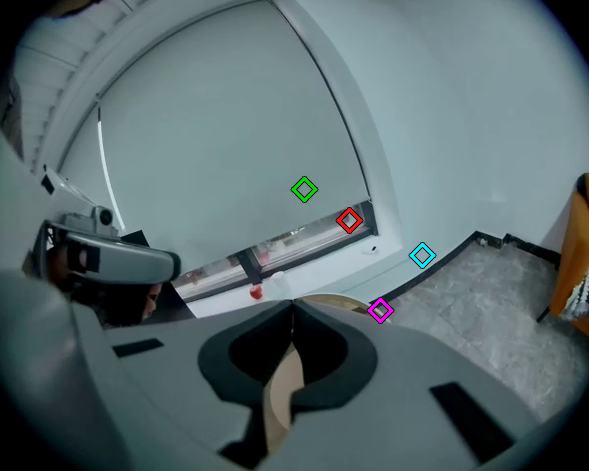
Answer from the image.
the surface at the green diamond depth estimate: 79.4 centimeters
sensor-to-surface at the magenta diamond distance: 84.4 centimeters
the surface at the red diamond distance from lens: 118.0 centimeters
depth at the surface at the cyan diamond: 76.9 centimeters
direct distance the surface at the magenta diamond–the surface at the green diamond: 92.2 centimeters
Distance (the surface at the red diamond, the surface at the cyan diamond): 60.9 centimeters
